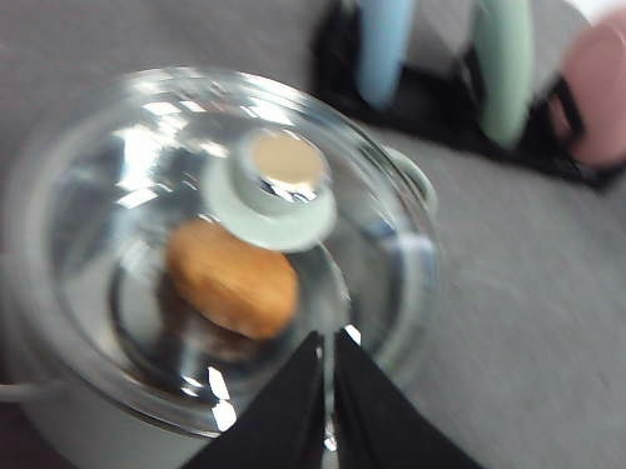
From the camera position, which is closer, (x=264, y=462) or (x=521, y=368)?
(x=264, y=462)

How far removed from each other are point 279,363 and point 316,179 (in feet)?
0.547

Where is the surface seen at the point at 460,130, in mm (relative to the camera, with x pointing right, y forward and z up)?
(174, 662, 123)

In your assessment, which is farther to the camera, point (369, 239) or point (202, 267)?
point (369, 239)

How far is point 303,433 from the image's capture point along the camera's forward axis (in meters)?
0.085

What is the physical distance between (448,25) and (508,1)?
318 mm

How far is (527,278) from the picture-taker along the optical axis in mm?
590

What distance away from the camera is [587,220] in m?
0.684

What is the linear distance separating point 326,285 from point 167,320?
0.392 feet

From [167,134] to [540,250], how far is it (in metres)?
0.432

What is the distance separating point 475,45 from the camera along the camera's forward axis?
628mm

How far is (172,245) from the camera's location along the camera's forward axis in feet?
1.208

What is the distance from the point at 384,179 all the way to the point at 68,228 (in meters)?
0.204

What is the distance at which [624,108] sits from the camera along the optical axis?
0.600 meters

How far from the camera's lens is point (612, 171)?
69.6 cm

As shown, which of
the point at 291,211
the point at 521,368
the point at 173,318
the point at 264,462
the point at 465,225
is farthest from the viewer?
the point at 465,225

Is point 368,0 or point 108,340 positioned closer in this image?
point 108,340

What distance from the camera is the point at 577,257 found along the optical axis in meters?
0.637

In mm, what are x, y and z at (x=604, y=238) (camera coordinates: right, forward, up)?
(351, 675, -5)

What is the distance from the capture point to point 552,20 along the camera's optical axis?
0.989 meters

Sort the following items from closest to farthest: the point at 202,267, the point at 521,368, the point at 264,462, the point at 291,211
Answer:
the point at 264,462
the point at 291,211
the point at 202,267
the point at 521,368

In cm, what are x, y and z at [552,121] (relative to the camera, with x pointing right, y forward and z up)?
(30.4, 70.6, 14.3)

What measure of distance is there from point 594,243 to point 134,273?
52.7 cm
